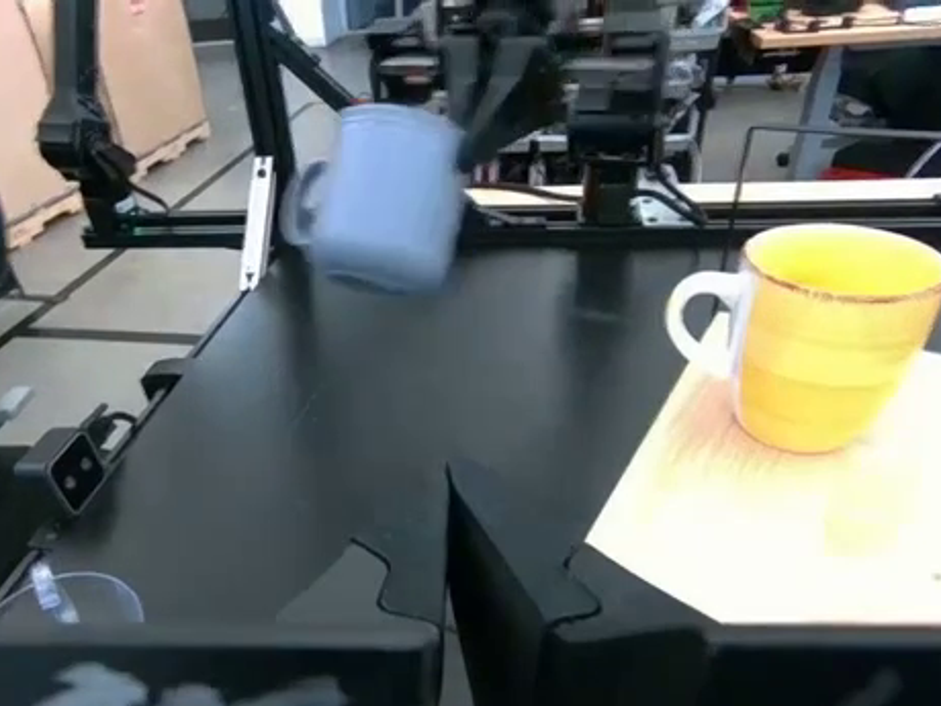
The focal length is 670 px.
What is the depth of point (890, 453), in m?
0.351
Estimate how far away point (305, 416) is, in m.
0.493
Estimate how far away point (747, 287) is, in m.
0.327
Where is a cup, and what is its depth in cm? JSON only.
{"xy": [835, 293], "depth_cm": 29.1}
